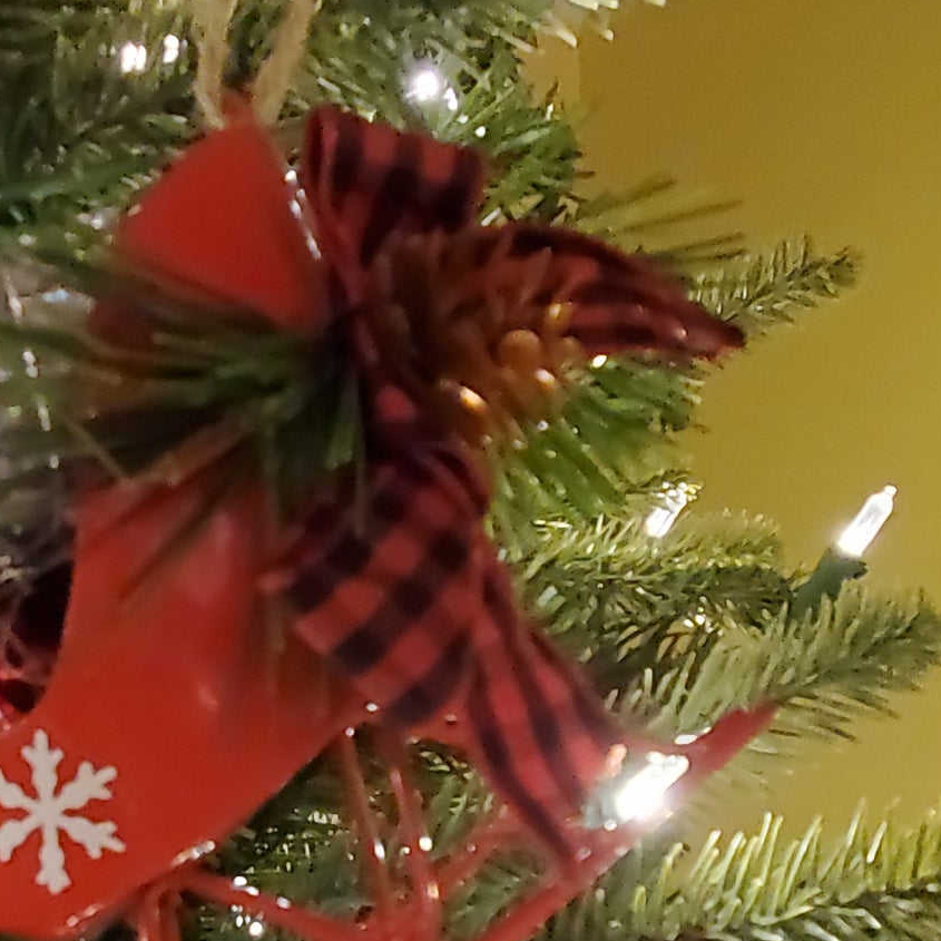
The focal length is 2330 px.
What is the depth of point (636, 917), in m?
0.358
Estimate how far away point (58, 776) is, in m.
0.269
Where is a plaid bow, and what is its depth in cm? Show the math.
Position in the image: (432, 494)
Edges: (432, 140), (555, 849)
Size in the image = √((555 - 432)² + (849 - 140)²) = 720 px
Real size ≈ 7.9 cm
Depth = focal length · real size / size in the image = 2330 · 7.9 / 720 = 25.6 cm
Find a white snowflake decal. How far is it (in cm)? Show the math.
Position in the image: (49, 811)
Edges: (20, 753), (68, 886)
Size in the image = √((68 - 20)² + (886 - 753)²) = 141 px
Real size ≈ 1.6 cm
Depth = focal length · real size / size in the image = 2330 · 1.6 / 141 = 26.4 cm
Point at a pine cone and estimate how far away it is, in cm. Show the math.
Position in the image: (472, 330)
Edges: (393, 235), (545, 415)
Size in the image = √((545 - 393)² + (415 - 235)²) = 236 px
Real size ≈ 2.6 cm
Depth = focal length · real size / size in the image = 2330 · 2.6 / 236 = 25.7 cm
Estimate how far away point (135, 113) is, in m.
0.331
